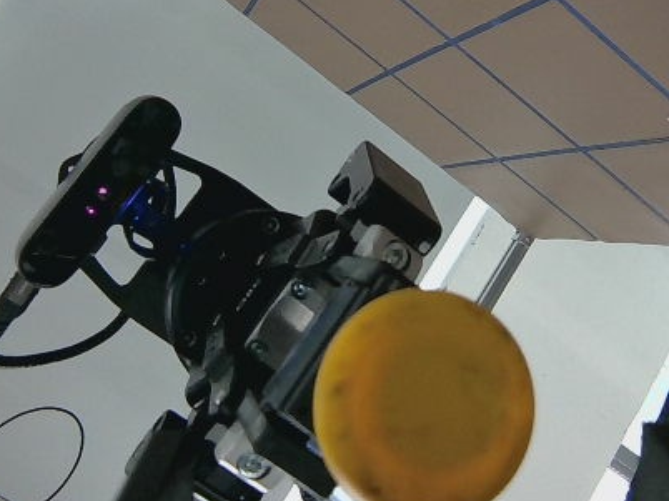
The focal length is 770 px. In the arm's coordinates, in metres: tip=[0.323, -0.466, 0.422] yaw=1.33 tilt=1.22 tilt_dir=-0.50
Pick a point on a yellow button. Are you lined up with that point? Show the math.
Yellow button: pixel (423, 390)
Going straight down, the gripper lands: above the picture
Gap right in the picture ≈ -0.005 m
Gap up in the picture ≈ 0.023 m, ignoring height (the point only appears below the landing spot because of the viewpoint)
Picture right, in the arm's axes = (cos(yaw), sin(yaw)) = (cos(1.33), sin(1.33)) = (0.238, 0.971)
Picture up, in the arm's axes = (-sin(yaw), cos(yaw)) = (-0.971, 0.238)
Move = gap right × picture right + gap up × picture up = -0.005 × (0.238, 0.971) + 0.023 × (-0.971, 0.238) = (-0.024, 0.001) m
Goal = tip + move = (0.323, -0.466) + (-0.024, 0.001) = (0.299, -0.465) m
Distance to move = √((-0.024)² + 0.001²) = 0.024 m
Lined up (within 0.02 m)? 0.024 ≥ 0.02, so no
